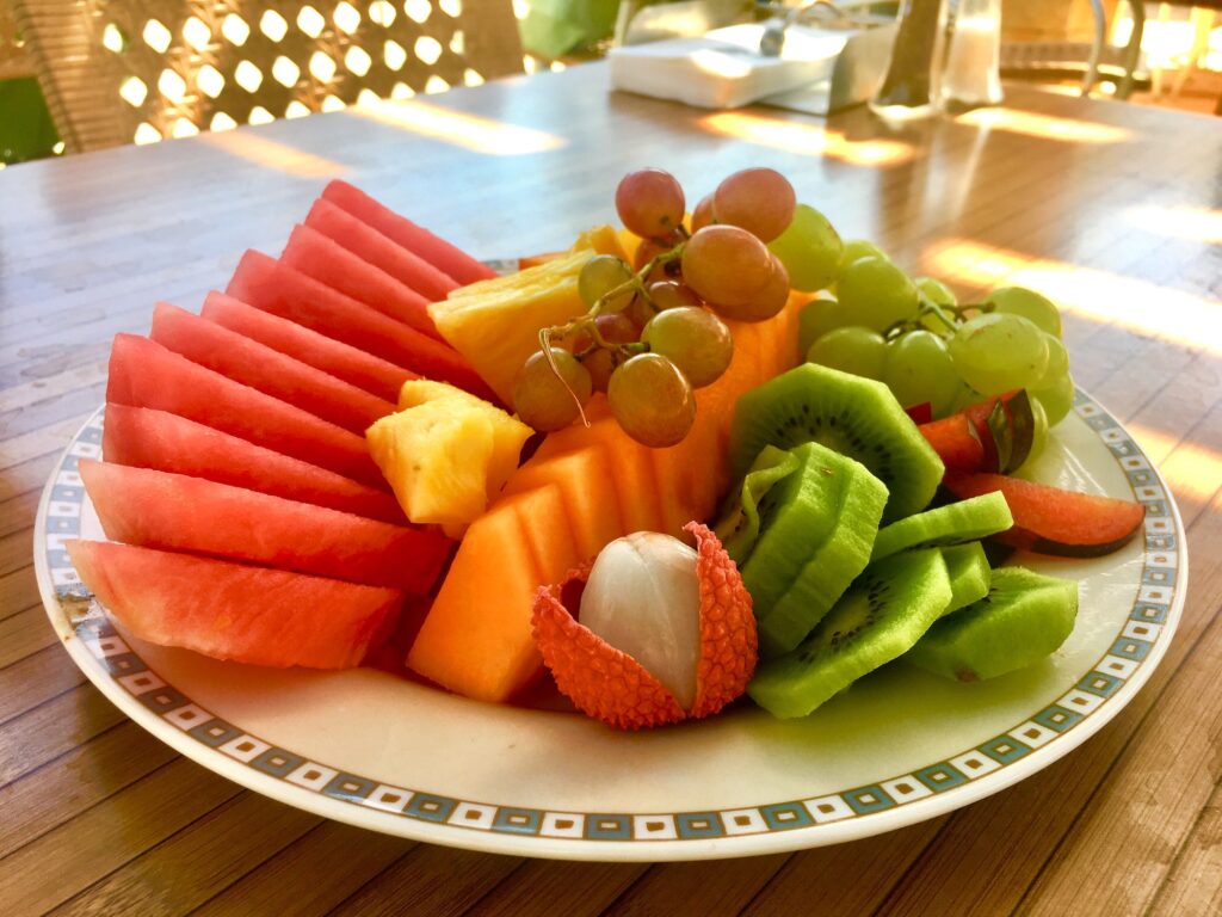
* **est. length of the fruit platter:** 280 millimetres.
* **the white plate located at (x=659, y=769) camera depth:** 339 millimetres.
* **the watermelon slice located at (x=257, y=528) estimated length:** 87 millimetres.
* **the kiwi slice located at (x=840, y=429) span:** 57 millimetres.
